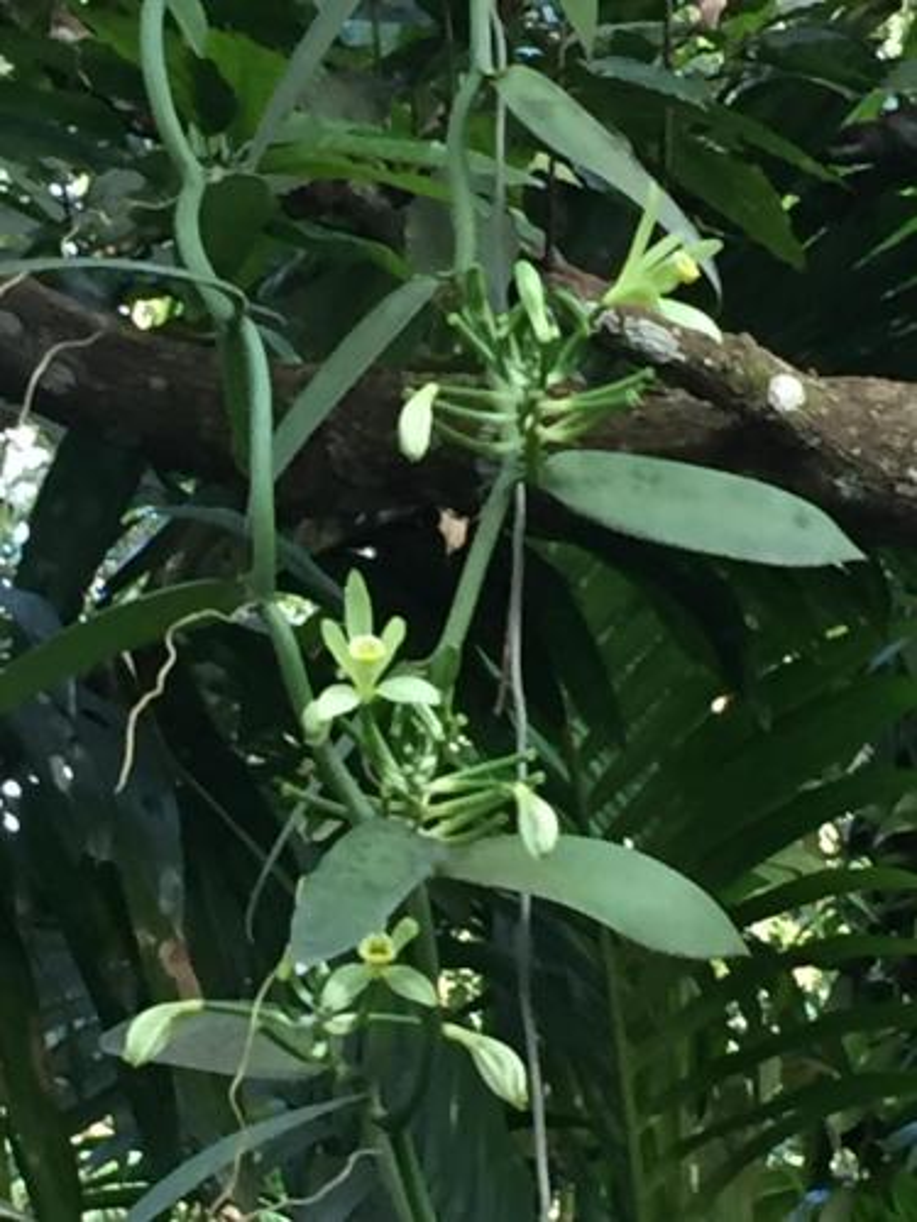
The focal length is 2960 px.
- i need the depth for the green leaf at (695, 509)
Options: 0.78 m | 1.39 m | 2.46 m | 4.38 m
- 1.39 m
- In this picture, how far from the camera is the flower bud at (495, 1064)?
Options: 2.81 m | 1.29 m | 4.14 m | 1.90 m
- 1.29 m
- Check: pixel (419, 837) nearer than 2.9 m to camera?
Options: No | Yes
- Yes
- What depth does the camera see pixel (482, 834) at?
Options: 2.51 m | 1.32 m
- 1.32 m
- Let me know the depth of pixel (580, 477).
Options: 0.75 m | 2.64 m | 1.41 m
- 1.41 m
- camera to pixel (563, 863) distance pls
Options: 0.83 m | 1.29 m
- 1.29 m
